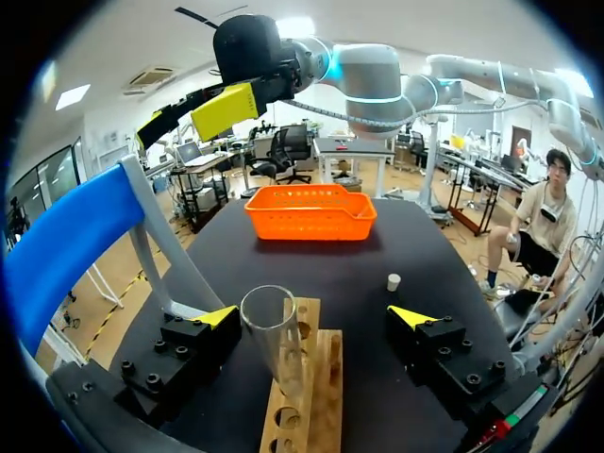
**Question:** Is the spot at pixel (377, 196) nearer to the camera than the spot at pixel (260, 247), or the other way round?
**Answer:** the spot at pixel (260, 247)

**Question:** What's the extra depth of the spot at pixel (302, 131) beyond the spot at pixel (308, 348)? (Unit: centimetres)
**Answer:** 277.2 cm

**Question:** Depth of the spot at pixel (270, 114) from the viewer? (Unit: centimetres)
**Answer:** 438.7 cm

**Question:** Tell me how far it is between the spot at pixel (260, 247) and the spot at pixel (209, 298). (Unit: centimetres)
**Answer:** 22.7 cm

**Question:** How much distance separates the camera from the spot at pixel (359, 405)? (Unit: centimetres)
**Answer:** 17.1 cm

